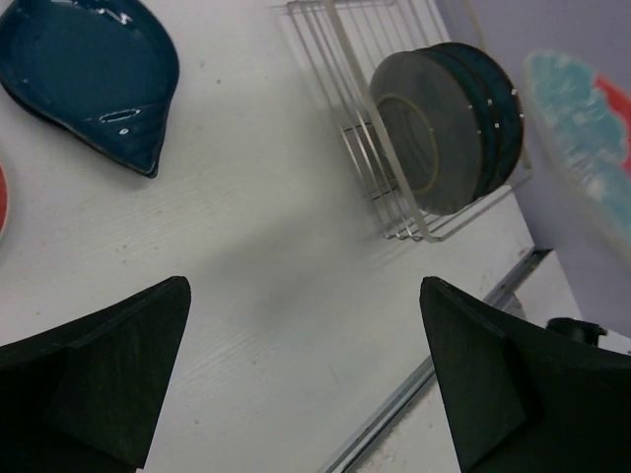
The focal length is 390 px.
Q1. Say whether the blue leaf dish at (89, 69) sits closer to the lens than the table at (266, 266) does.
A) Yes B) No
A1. A

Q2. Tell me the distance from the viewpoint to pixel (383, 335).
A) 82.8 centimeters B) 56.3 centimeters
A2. B

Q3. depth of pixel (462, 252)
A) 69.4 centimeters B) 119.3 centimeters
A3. A

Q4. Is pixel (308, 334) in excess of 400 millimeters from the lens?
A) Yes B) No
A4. A

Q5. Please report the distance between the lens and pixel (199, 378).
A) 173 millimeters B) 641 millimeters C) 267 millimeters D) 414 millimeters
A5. D

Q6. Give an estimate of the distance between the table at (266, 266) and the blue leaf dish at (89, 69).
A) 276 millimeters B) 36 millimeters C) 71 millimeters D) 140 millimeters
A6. A

